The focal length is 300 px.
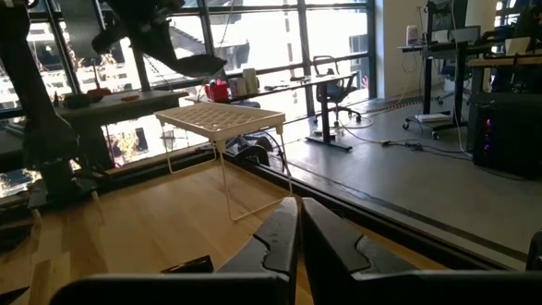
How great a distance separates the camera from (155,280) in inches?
1.37

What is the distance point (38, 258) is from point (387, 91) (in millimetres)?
4836

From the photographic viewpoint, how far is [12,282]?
40.6 centimetres

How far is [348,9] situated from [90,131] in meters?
4.142

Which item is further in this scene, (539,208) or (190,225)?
(539,208)

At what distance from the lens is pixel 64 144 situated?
61.3cm

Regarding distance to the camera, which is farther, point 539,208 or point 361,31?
point 361,31

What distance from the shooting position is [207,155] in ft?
2.678

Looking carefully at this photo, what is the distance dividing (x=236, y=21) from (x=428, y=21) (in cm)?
205.9

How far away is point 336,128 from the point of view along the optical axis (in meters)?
4.110

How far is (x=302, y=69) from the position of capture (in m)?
4.046

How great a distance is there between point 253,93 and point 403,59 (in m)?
2.962

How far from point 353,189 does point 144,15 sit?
7.270 feet

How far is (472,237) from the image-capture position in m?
1.688

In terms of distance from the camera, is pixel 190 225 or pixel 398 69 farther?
pixel 398 69

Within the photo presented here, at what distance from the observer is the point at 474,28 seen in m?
3.050

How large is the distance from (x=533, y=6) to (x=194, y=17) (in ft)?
9.812

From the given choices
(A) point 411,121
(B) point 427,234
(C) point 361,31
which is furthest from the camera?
(C) point 361,31

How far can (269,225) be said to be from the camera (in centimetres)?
7.9

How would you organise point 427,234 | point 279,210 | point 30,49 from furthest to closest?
point 30,49 → point 427,234 → point 279,210

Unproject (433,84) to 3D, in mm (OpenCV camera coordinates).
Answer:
(2383, -993, 4344)

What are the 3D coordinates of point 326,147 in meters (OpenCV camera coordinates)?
(0.667, -0.059, 3.586)

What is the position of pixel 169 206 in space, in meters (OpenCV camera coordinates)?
(-0.194, 0.104, 0.574)
